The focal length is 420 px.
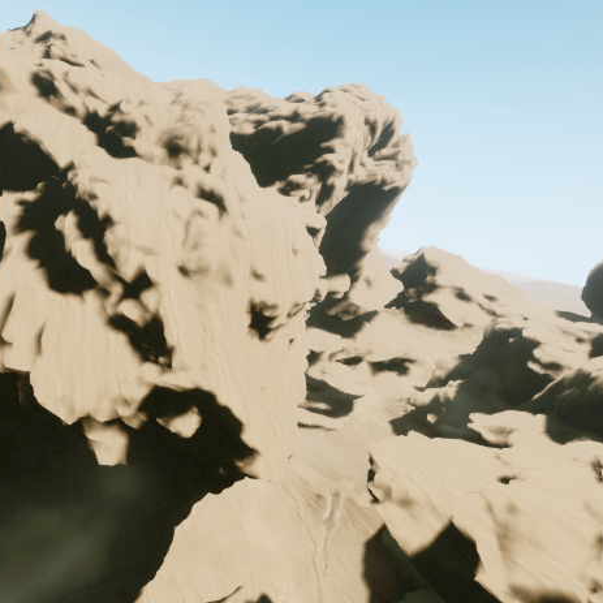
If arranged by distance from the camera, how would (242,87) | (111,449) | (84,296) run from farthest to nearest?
1. (242,87)
2. (84,296)
3. (111,449)

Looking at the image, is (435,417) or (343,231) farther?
(343,231)

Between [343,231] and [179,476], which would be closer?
[179,476]

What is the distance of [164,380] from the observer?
91.4ft

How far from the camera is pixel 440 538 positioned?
1122 inches

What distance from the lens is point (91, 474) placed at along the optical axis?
28.6 m

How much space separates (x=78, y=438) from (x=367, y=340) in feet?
193

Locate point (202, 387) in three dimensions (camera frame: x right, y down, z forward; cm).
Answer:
(-647, 552, 2759)

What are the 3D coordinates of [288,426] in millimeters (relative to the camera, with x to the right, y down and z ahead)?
(-1067, 10059, 34540)

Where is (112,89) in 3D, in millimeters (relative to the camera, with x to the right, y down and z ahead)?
(-20428, -23062, 43896)

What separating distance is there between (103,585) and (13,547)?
7998mm

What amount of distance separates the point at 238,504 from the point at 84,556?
19115 mm

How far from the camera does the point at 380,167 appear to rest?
60423mm

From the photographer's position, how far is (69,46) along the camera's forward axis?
159 feet

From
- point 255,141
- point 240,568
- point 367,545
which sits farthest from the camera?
point 255,141

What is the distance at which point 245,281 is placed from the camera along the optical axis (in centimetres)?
3431

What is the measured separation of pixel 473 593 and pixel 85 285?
107 ft

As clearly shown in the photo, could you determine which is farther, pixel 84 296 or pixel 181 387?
pixel 84 296

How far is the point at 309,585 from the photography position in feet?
139

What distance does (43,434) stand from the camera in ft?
91.5

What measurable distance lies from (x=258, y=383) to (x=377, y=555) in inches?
986

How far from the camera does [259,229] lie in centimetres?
3640

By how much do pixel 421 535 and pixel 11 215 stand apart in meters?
39.5
